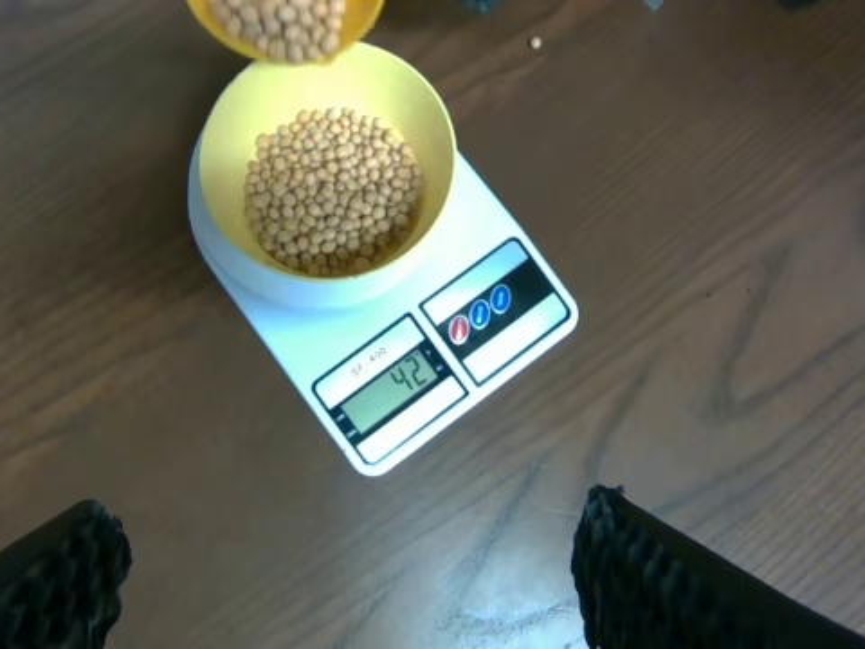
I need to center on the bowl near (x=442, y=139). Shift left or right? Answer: right
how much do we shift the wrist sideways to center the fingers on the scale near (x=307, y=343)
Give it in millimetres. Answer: 23 millimetres to the left
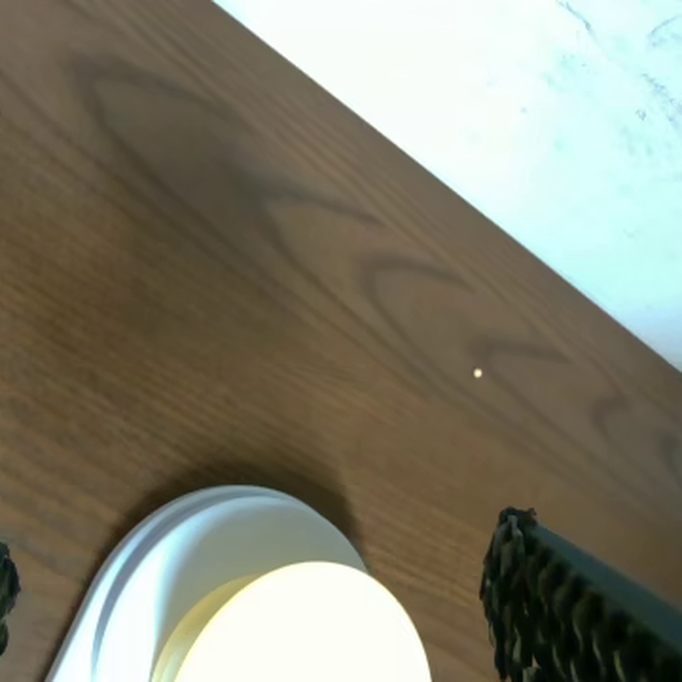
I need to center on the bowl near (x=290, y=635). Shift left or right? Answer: right
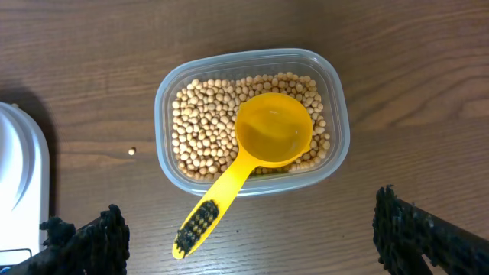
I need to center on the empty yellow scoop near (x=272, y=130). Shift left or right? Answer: right
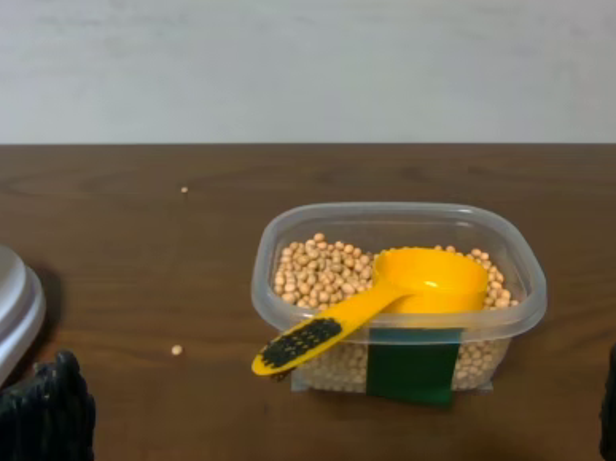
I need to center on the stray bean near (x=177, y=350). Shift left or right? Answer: left
